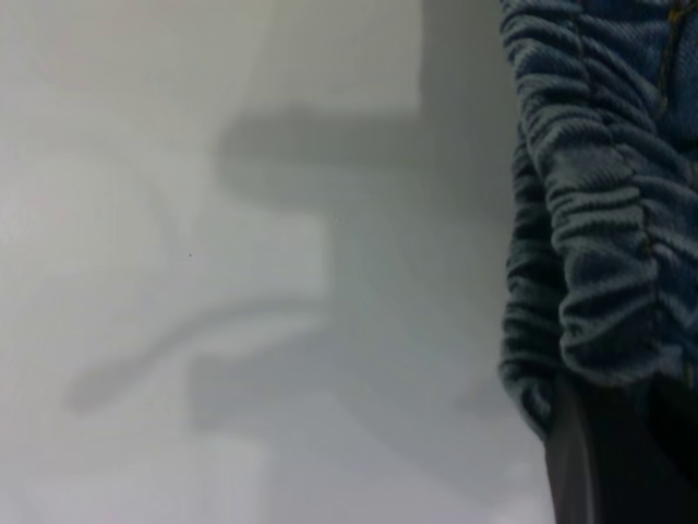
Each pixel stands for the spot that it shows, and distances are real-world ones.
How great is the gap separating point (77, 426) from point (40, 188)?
69mm

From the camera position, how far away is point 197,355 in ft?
0.638

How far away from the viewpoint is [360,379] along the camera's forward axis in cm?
19.6

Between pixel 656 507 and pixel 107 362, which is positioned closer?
pixel 656 507

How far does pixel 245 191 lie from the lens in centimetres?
19.5

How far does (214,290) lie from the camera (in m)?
0.194

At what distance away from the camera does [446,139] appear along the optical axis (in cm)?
19.6

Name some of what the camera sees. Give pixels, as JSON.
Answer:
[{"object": "waistband", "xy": [600, 217]}]

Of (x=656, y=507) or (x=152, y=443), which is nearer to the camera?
(x=656, y=507)

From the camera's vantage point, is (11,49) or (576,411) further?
(11,49)

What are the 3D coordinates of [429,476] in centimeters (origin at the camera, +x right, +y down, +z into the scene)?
(2.1, 6.1, 19.7)

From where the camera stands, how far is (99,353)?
193 millimetres

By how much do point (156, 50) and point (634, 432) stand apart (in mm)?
160

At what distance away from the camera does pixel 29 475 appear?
19.2cm

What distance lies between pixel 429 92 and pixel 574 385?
108mm

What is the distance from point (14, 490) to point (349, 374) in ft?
0.330

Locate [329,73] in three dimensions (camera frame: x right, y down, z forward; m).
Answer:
(-0.008, -0.057, 0.194)

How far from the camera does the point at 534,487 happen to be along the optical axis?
0.198 m
